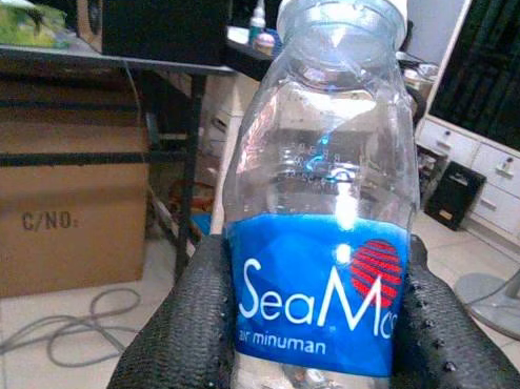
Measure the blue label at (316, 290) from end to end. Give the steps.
Actual size ≈ 2.9 cm
Endpoints: (234, 278), (400, 303)
Apparent size = √((400 − 234)² + (303 − 278)²) = 168 px
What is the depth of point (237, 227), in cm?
7.6
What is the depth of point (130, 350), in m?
0.061
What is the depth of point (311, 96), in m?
0.081
